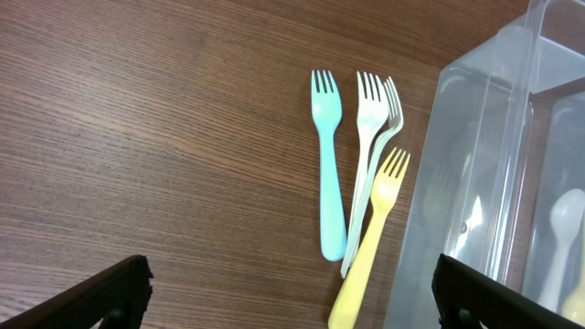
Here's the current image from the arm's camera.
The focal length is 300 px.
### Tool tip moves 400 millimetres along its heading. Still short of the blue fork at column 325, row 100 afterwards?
no

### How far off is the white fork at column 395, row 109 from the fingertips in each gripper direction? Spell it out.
eighty-seven millimetres to the right, then five millimetres up, then one hundred seventy-six millimetres forward

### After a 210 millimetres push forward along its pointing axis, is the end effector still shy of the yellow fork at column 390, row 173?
no

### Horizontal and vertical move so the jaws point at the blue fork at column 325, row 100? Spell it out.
twenty-seven millimetres to the right, then thirteen millimetres up

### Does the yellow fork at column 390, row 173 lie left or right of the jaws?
right

